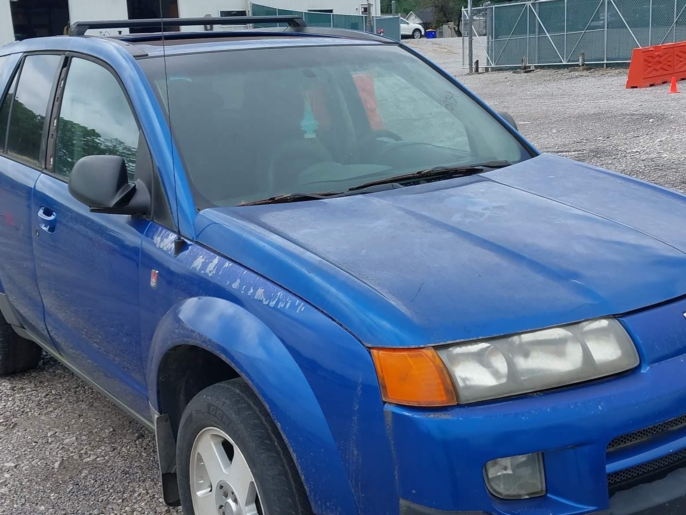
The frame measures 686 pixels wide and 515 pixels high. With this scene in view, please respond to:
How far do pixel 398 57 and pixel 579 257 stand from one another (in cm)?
190

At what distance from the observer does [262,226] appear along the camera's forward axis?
8.91ft

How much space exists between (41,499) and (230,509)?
132 centimetres

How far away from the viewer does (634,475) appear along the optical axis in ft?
7.37

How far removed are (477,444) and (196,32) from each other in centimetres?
261

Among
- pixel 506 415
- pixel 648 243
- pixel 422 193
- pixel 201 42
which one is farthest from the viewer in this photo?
pixel 201 42

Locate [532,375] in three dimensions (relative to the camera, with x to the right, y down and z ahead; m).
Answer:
(0.47, 0.29, 2.13)

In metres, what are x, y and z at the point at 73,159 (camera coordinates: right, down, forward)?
(-1.13, -0.41, 3.69)

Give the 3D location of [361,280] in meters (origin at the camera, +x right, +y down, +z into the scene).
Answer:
(0.05, 0.06, 2.32)

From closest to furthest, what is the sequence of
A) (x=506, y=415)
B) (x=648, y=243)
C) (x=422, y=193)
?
(x=506, y=415), (x=648, y=243), (x=422, y=193)

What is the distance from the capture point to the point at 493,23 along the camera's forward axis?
3063 centimetres

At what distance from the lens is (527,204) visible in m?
2.94

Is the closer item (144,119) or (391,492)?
(391,492)

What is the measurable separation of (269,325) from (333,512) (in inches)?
21.0

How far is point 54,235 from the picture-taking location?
369 cm

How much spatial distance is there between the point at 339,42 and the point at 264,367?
6.72 ft

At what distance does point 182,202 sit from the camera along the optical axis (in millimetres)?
2934

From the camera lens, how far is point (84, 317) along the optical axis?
3546mm

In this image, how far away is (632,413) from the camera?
7.04 feet

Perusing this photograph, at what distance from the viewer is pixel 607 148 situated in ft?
36.7

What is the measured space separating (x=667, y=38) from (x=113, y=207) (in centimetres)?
2429

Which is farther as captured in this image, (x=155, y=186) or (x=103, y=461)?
(x=103, y=461)

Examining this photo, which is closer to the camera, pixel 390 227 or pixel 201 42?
pixel 390 227
